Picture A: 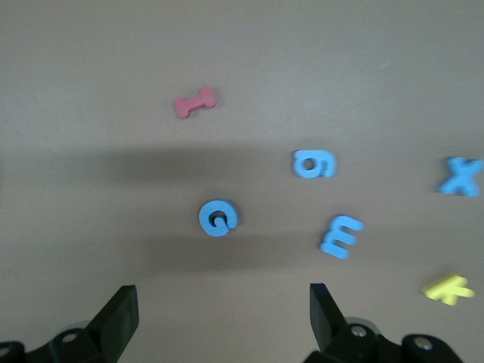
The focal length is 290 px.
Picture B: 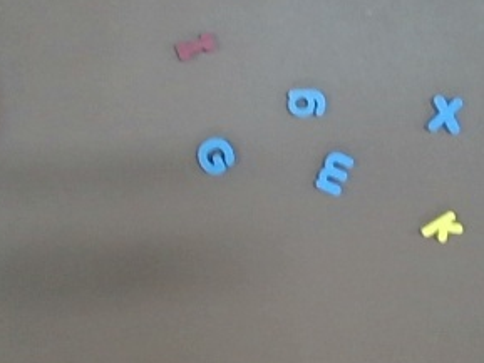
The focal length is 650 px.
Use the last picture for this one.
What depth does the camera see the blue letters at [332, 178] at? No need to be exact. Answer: That's 59cm.
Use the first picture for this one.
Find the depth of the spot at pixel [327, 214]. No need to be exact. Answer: About 25cm from the camera.
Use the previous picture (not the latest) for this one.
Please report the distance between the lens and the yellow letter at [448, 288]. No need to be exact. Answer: Its depth is about 26cm.
